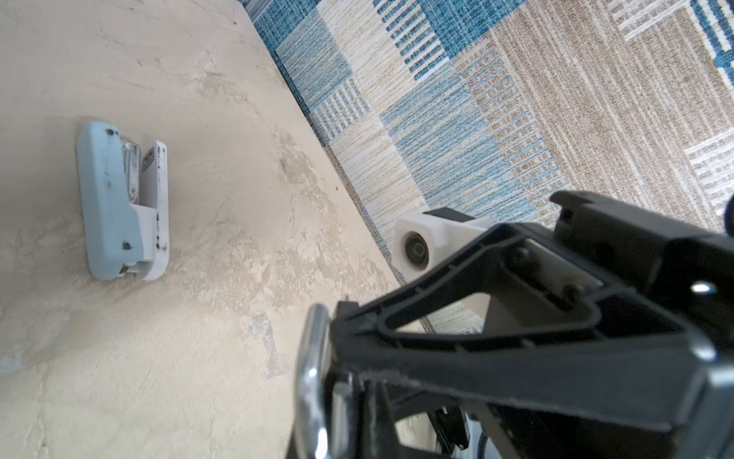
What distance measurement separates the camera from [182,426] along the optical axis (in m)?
0.200

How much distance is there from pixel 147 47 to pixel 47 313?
0.865ft

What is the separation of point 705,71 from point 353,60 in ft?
1.590

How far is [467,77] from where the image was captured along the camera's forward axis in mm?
503

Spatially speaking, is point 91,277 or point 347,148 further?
point 347,148

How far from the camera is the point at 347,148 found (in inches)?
23.74

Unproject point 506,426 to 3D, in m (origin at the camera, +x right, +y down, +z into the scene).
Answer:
(0.046, 0.061, 0.110)

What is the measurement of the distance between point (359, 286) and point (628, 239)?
0.381 m

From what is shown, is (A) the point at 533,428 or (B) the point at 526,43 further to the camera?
(B) the point at 526,43

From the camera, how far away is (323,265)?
0.404 m

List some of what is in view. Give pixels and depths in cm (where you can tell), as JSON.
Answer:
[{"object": "shackle", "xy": [315, 395]}, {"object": "pale blue stapler", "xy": [123, 201], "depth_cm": 19.4}]

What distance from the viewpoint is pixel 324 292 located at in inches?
15.04

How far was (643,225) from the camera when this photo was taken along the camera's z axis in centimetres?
9.2

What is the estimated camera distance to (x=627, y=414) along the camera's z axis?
73mm

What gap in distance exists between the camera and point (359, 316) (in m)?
0.095

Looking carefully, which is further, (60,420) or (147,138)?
(147,138)

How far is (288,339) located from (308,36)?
0.510m

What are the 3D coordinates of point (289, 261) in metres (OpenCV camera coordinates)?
(-0.089, 0.033, 0.351)
